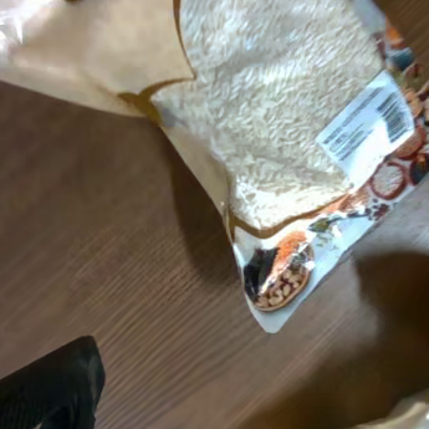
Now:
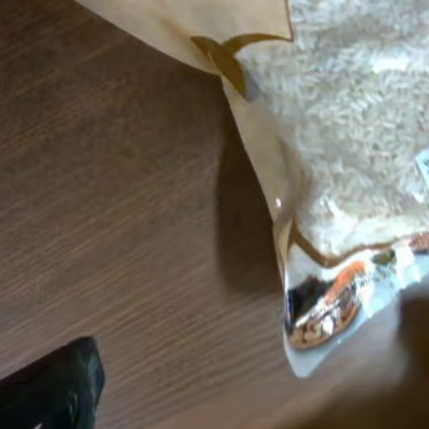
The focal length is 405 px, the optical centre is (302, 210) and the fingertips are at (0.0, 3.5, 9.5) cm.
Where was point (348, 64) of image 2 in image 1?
[243, 84]
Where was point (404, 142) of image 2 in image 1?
[303, 130]
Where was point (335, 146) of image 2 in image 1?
[245, 146]
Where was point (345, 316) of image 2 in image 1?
[300, 280]
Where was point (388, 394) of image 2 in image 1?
[369, 345]
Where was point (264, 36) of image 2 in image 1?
[172, 81]
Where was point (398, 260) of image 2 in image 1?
[334, 225]
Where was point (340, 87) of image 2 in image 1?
[240, 103]
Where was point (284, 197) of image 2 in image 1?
[222, 195]
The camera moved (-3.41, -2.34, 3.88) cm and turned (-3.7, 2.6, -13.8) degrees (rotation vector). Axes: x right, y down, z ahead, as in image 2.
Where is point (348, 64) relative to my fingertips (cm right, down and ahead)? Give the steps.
Match in image 1: (243, 84)
Lens distortion: small
Corrected for the turn = (243, 84) rotated by (3.7, -2.6, 13.8) degrees = (259, 41)
Disparity in x = 259 - 348 = -89 px
Pixels from centre = 259 - 302 = -43 px
Depth = (focal length · move right - pixels from centre · move ahead) / disparity = (405 · (-3.41) - (-43) · 3.88) / (-89) = (-1381.05 - (-166.84)) / (-89) = -1214.21 / (-89) = 13.6 cm
Right of the camera = (x - centre x) · depth / focal length = (348 - 302) · 13.6 / 405 = 1.5 cm
Down from the camera = (y - centre y) · depth / focal length = (64 - 210) · 13.6 / 405 = -4.9 cm
Offset = (right, down, depth) - fingertips = (1.5, -4.9, 13.6) - (0.0, 3.5, 9.5) = (1.5, -8.4, 4.1) cm
Would the fingertips close on that exact spot? no
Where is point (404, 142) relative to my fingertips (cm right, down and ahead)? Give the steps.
Match in image 1: (303, 130)
Lens distortion: small
Corrected for the turn = (303, 130) rotated by (3.7, -2.6, 13.8) degrees = (307, 103)
Disparity in x = 307 - 404 = -97 px
Pixels from centre = 307 - 302 = 5 px
Depth = (focal length · move right - pixels from centre · move ahead) / disparity = (405 · (-3.41) - 5 · 3.88) / (-97) = (-1381.05 - 19.4) / (-97) = -1400.45 / (-97) = 14.4 cm
Right of the camera = (x - centre x) · depth / focal length = (404 - 302) · 14.4 / 405 = 3.6 cm
Down from the camera = (y - centre y) · depth / focal length = (142 - 210) · 14.4 / 405 = -2.4 cm
Offset = (right, down, depth) - fingertips = (3.6, -2.4, 14.4) - (0.0, 3.5, 9.5) = (3.6, -5.9, 4.9) cm
Would the fingertips close on that exact spot? no
